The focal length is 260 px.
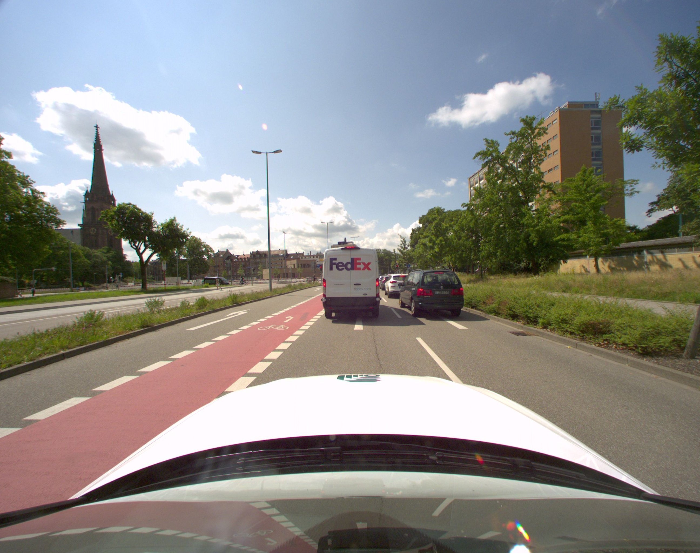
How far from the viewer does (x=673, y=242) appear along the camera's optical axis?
2133cm

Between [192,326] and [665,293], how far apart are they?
17.1 meters

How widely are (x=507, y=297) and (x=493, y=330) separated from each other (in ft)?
5.93

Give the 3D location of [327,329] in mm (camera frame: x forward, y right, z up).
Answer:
(7805, -825, -1615)

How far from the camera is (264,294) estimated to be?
18.7m

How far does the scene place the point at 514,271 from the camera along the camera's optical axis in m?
36.8

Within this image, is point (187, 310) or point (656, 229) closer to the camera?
point (187, 310)

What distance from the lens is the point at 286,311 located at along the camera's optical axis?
38.5ft

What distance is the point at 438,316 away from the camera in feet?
31.6

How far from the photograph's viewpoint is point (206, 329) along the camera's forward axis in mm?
7748

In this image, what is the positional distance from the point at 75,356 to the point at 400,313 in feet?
30.3

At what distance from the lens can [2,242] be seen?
29104 mm

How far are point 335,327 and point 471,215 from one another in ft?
78.3

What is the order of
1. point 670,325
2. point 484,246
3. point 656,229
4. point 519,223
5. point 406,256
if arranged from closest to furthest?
point 670,325
point 519,223
point 484,246
point 406,256
point 656,229

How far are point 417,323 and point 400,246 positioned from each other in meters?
24.7

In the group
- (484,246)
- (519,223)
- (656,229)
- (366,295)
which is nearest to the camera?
(366,295)

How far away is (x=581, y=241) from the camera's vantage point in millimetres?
18187

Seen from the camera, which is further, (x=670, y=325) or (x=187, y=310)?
(x=187, y=310)

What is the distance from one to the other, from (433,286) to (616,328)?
4.74 m

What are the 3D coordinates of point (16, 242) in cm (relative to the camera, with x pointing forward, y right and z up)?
(3024, -3911, 365)

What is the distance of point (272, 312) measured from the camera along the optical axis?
38.2 ft

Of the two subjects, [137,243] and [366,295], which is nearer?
[366,295]

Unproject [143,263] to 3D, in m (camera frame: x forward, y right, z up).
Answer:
(33.55, -27.12, 1.45)
